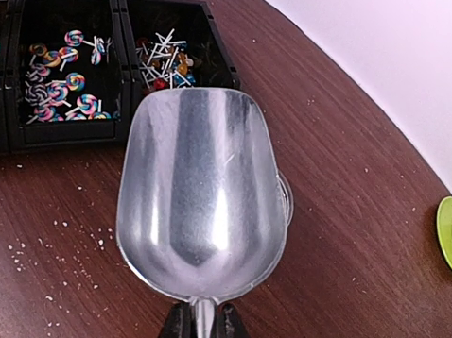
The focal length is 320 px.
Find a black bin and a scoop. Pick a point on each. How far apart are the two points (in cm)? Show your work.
Black bin: pixel (43, 19), depth: about 34.1 cm
Scoop: pixel (203, 218), depth: about 11.7 cm
Difference across the image: about 26.4 cm
Depth difference = 34.1 - 11.7 = 22.4 cm
Straight-line distance = sqrt(difference across the image^2 + depth difference^2) = sqrt(26.4^2 + 22.4^2) = 34.6 cm
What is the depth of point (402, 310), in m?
0.332
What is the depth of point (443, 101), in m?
0.447
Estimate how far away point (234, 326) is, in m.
0.075
